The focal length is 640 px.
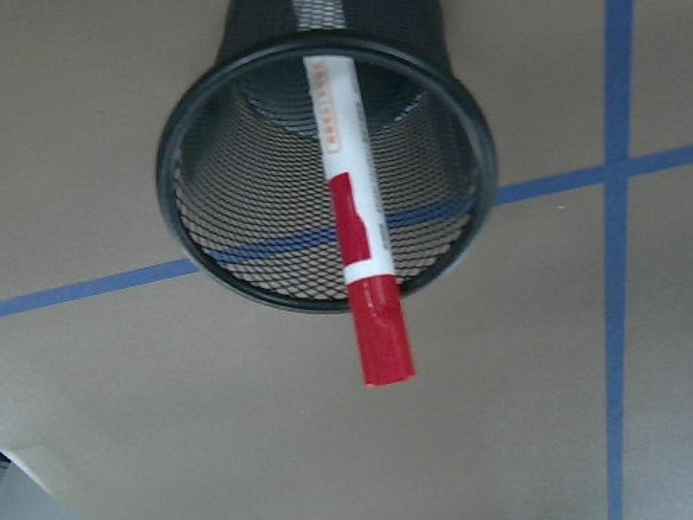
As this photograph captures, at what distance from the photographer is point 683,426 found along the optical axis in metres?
0.41

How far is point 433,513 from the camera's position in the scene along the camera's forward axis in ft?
1.63

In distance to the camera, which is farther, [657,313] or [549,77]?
[657,313]

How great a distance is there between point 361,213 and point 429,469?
310 millimetres

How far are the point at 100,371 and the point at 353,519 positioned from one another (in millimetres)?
238

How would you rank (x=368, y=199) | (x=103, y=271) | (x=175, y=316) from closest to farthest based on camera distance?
1. (x=368, y=199)
2. (x=103, y=271)
3. (x=175, y=316)

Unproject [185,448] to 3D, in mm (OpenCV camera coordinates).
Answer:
(-112, 131, 448)

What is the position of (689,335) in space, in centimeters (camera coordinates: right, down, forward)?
(18.5, 4.1, 35.3)

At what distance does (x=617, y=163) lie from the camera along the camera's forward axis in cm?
28.2

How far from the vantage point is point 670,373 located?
14.74 inches

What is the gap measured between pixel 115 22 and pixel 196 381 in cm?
22.6

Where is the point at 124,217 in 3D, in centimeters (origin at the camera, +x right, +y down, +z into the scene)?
(-10.8, -2.1, 31.2)

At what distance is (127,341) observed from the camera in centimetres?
37.3

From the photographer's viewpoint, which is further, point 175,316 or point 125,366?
point 125,366

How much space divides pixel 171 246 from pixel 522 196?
0.567 feet

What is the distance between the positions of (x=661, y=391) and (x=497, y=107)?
0.22 metres

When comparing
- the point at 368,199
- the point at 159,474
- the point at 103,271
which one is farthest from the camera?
the point at 159,474

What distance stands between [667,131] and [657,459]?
260mm

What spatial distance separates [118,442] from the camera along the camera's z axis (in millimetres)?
446

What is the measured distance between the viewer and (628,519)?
1.623 ft

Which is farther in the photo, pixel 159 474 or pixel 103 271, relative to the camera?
pixel 159 474

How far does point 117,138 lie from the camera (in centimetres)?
28.1

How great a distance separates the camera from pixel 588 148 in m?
0.28
